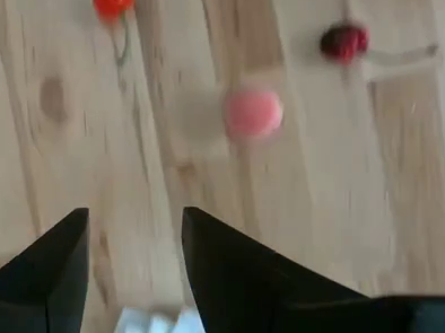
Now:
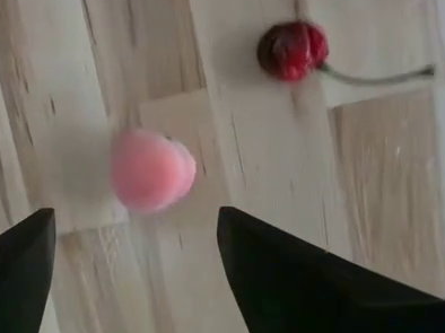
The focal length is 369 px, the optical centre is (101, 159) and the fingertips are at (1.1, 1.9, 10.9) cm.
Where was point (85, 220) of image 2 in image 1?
[198, 153]
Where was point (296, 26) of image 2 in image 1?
[347, 30]
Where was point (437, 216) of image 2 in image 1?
[441, 155]
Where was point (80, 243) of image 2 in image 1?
[193, 169]
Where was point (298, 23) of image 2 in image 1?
[348, 27]
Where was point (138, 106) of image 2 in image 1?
[238, 77]
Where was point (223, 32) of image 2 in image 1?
[297, 29]
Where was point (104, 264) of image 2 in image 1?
[210, 184]
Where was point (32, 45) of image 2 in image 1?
[166, 34]
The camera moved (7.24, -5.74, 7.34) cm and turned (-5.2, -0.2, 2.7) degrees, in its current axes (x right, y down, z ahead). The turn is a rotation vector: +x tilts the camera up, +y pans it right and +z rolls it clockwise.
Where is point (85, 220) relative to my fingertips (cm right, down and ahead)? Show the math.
Match in image 1: (198, 153)
Lens distortion: small
With the camera's turn undone = (198, 153) rotated by (5.2, 0.2, -2.7) degrees = (199, 115)
Parallax in x = 199 - 85 = 114 px
Pixels from centre = 199 - 101 = 98 px
Depth = (focal length × move right - pixels from centre × move ahead) / parallax = (369 × 7.24 - 98 × 7.34) / 114 = (2671.56 - 719.32) / 114 = 1952.24 / 114 = 17.1 cm
Right of the camera = (x - centre x) × depth / focal length = (85 - 101) × 17.1 / 369 = -0.7 cm
Down from the camera = (y - centre y) × depth / focal length = (220 - 159) × 17.1 / 369 = 2.8 cm
Offset = (right, down, depth) - fingertips = (-0.7, 2.8, 17.1) - (1.1, 1.9, 10.9) = (-1.8, 0.9, 6.2) cm
Between the fingers? no
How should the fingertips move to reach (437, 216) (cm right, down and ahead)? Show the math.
Match in image 1: (441, 155)
Lens distortion: small
With the camera's turn undone = (441, 155) rotated by (5.2, 0.2, -2.7) degrees = (444, 105)
Parallax in y = 105 - 216 = -111 px
Pixels from centre = 105 - 159 = -54 px
Depth = (focal length × move down - pixels from centre × move ahead) / parallax = (369 × (-5.74) - (-54) × 7.34) / (-111) = (-2118.06 - (-396.36)) / (-111) = -1721.7 / (-111) = 15.5 cm
Right of the camera ≈ 14.3 cm
Down from the camera ≈ 2.4 cm
Offset = (right, down, depth) - fingertips = (14.3, 2.4, 15.5) - (1.1, 1.9, 10.9) = (13.2, 0.5, 4.6) cm
Between the fingers? no
